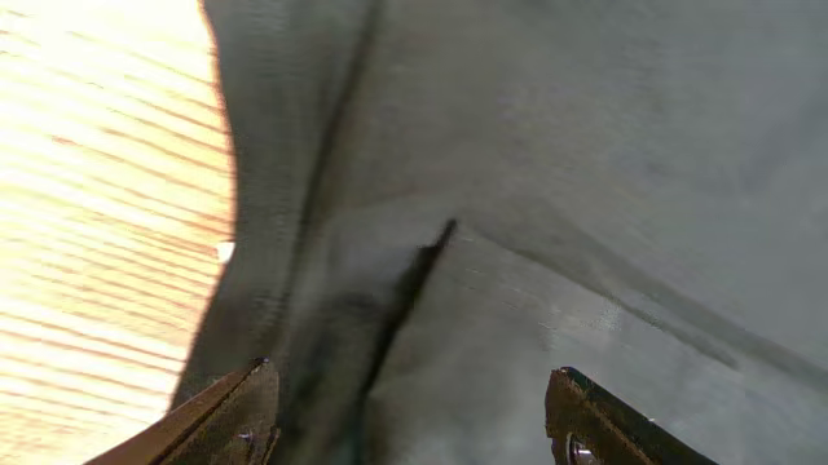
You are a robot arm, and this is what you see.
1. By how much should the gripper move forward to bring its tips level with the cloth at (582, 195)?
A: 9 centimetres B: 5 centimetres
A
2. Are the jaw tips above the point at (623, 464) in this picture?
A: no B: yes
B
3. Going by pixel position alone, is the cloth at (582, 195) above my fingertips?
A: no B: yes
B
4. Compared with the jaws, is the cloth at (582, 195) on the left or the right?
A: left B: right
B
